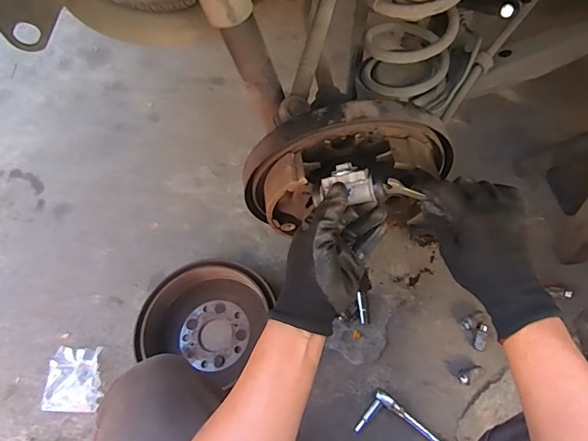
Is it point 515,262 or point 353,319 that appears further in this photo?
point 353,319

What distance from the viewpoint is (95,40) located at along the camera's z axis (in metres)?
1.352

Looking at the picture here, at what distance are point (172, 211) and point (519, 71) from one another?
76.4cm

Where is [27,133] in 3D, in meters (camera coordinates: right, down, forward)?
(-0.711, -0.234, 1.218)

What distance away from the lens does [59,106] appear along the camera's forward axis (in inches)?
49.14

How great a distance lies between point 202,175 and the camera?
108.3 cm

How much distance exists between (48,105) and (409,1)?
1.094 meters

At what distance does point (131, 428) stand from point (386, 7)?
584 millimetres

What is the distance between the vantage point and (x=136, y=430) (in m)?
0.508

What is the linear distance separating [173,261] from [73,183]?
35.9 centimetres

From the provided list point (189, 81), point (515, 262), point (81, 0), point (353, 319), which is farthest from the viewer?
point (189, 81)

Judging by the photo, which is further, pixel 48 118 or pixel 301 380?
pixel 48 118

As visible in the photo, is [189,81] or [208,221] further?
[189,81]

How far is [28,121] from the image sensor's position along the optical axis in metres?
1.244

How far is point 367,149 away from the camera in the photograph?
51.7cm

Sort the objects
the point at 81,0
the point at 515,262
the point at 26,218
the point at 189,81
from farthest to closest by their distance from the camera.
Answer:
1. the point at 189,81
2. the point at 26,218
3. the point at 81,0
4. the point at 515,262

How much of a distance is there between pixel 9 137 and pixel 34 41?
2.527 feet

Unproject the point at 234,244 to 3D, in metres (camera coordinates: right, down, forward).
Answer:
(-0.130, 0.053, 0.973)

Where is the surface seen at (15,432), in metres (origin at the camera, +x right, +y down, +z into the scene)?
(-0.513, 0.391, 0.840)

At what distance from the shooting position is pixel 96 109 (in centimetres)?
122.1

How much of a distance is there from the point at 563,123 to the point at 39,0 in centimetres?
105.1

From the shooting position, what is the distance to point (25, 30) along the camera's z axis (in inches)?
21.94

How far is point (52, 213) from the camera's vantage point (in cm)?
107.4
